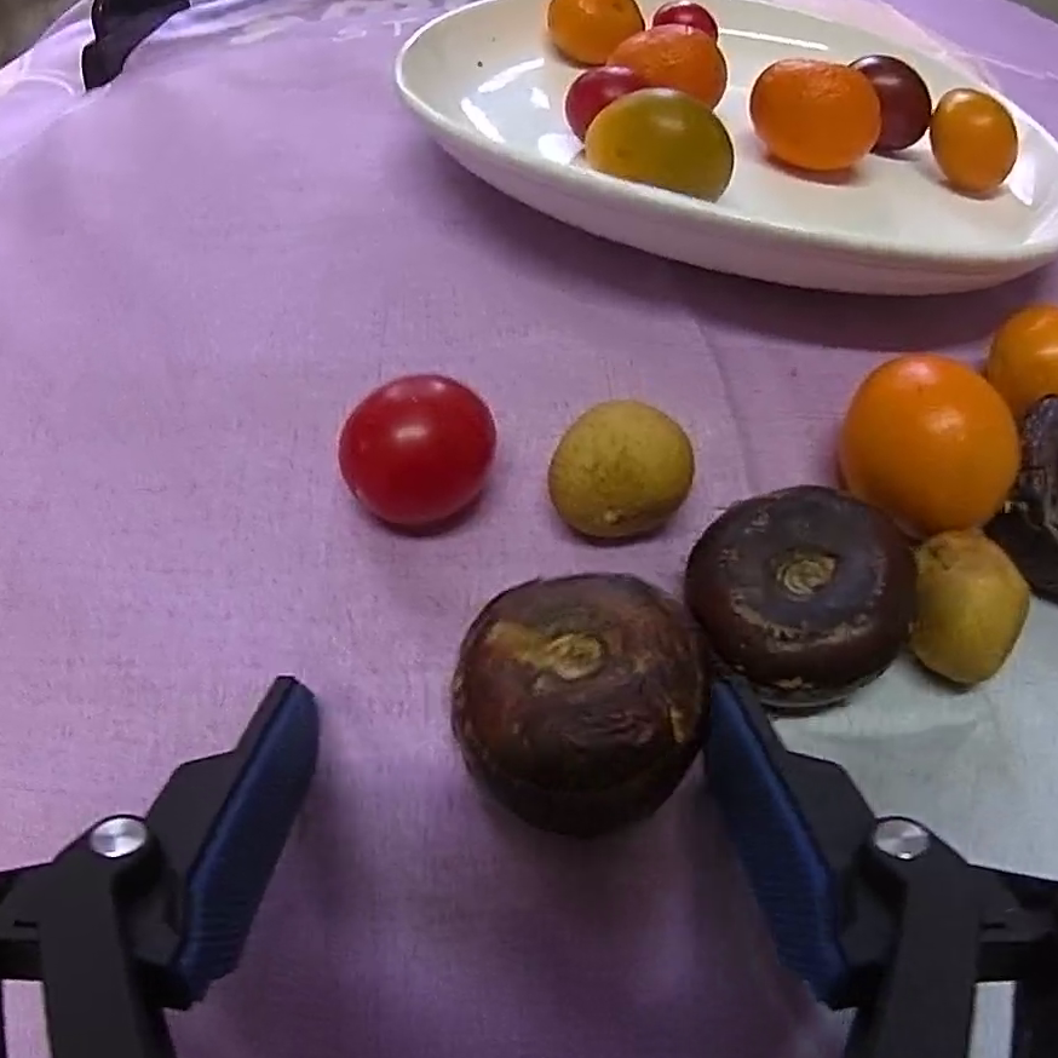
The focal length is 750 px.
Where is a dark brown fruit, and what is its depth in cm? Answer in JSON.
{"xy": [581, 679], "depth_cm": 10.6}
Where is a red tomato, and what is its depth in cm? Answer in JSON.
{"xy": [413, 449], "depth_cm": 13.4}
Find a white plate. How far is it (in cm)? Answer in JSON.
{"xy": [481, 73], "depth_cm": 26.5}
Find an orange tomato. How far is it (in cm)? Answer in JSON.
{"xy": [931, 449], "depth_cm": 12.4}
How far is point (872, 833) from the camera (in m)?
0.073
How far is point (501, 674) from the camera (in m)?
0.109
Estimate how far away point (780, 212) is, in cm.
20.8
